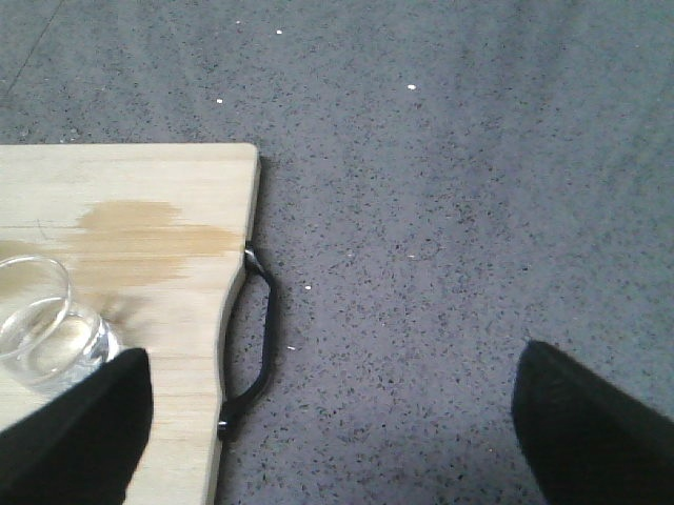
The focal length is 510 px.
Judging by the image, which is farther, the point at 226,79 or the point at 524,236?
the point at 226,79

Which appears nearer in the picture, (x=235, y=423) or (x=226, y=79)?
(x=235, y=423)

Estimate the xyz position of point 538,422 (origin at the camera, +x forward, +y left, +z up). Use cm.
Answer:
(10.5, -4.0, -3.7)

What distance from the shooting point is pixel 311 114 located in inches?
15.69

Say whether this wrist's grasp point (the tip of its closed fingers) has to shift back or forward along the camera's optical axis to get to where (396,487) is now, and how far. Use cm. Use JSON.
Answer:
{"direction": "forward", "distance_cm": 12.7}

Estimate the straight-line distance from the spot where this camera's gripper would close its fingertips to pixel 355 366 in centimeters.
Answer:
16.5

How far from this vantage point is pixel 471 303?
29.9cm

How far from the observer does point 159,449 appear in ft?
0.780

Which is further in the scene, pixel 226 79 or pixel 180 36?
pixel 180 36

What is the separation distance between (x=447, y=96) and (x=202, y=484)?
12.49 inches

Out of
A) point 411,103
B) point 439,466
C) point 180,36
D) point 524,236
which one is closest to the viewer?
point 439,466

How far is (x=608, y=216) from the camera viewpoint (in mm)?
332

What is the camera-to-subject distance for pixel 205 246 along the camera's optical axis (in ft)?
1.002

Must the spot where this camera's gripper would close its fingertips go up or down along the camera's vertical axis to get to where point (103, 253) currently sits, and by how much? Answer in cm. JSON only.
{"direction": "up", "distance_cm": 2.5}

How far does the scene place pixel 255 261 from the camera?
307 mm

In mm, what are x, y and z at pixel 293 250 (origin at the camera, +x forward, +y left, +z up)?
(324, 30, -6)

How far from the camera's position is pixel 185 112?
0.403 metres

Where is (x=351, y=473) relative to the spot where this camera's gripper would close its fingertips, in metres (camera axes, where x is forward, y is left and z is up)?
(0.130, -0.004, -0.079)

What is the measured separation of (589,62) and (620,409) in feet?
1.352

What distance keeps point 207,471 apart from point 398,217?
0.609 feet

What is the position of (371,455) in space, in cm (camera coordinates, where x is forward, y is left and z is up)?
(25.2, -1.5, -10.4)

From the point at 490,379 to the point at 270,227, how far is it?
0.530 ft

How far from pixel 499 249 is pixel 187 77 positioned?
287 mm

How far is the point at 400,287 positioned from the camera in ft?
1.005

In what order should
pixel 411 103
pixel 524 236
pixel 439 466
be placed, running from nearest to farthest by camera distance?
pixel 439 466 → pixel 524 236 → pixel 411 103

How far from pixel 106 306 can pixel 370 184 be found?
7.09 inches

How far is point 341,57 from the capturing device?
439mm
